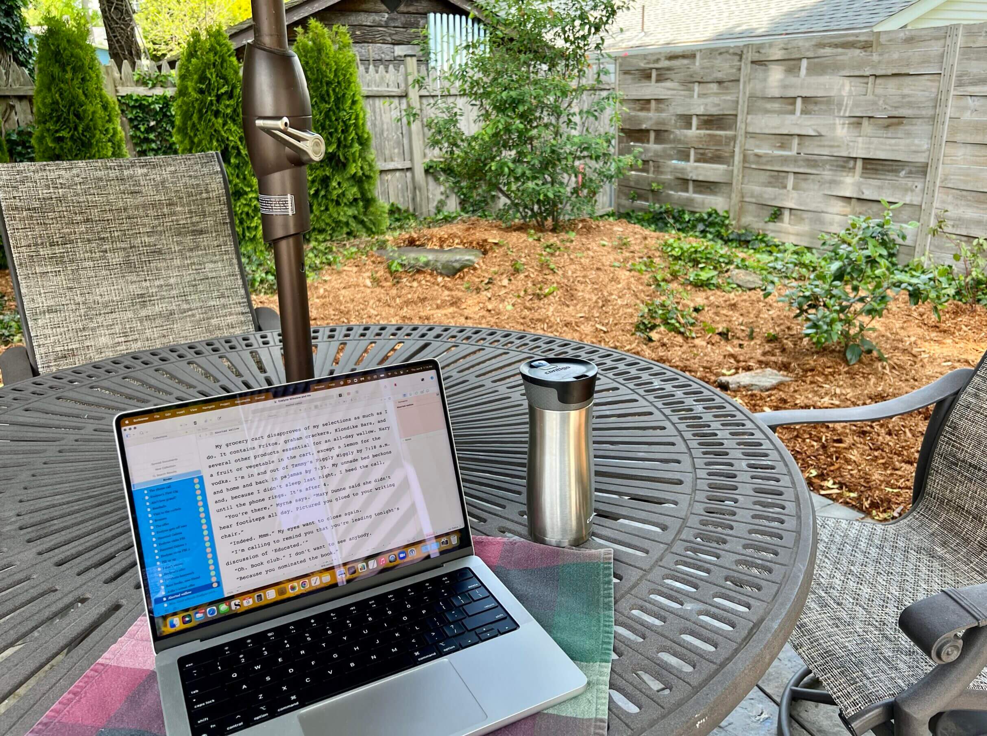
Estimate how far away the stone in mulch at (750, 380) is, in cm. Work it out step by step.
Edge pixels: (718, 386), (790, 376)
Real span ≈ 32.1 cm
Span in the image = √((790 − 718)² + (386 − 376)²) = 73 px
Focal length ≈ 710 px
Distance = focal length × real span ÷ span in the image = 710 × 32.1 ÷ 73 = 312.2 cm
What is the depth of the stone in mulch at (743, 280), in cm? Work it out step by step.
Edge pixels: (727, 273), (762, 285)
Real span ≈ 23.5 cm
Span in the image = √((762 − 727)² + (285 − 273)²) = 37 px
Distance = focal length × real span ÷ span in the image = 710 × 23.5 ÷ 37 = 450.9 cm
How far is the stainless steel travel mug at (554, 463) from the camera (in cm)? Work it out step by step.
Edge pixels: (558, 357), (558, 545)
Real span ≈ 22.3 cm
Span in the image = 545 − 357 = 188 px
Distance = focal length × real span ÷ span in the image = 710 × 22.3 ÷ 188 = 84.2 cm
